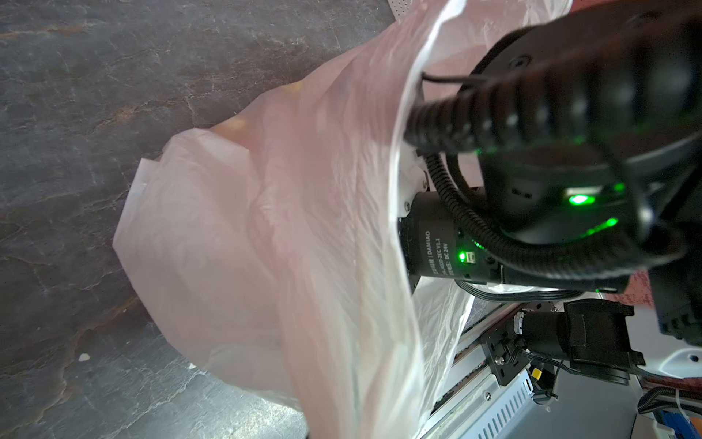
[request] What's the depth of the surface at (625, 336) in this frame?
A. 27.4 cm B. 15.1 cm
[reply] A
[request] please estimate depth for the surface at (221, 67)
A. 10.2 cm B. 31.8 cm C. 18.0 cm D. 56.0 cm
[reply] B
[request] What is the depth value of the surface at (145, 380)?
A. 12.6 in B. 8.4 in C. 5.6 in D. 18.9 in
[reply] B
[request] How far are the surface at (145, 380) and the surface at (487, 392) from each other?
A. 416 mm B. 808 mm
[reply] A
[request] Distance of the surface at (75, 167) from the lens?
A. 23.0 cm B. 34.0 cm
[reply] A
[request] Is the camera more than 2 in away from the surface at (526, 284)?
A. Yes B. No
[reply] A
